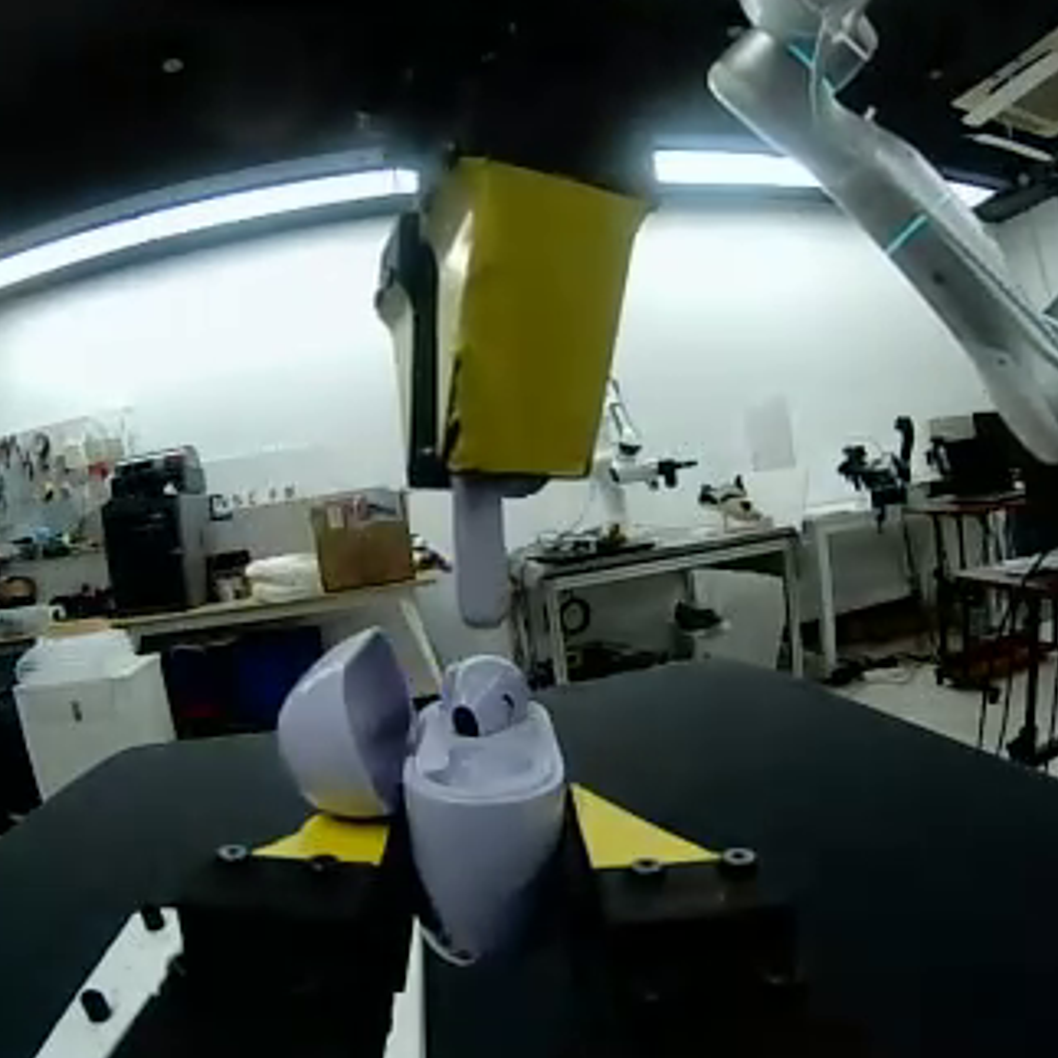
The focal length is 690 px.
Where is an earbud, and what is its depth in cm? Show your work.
Position in the image: (483, 689)
Opposite edges: (443, 696), (529, 696)
Apparent size = 529 - 443 = 86 px
True size ≈ 1.4 cm
Distance = focal length * true size / apparent size = 690 * 1.4 / 86 = 11.2 cm
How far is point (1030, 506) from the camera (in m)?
0.871
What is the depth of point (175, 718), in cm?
256.2
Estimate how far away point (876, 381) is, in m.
3.337
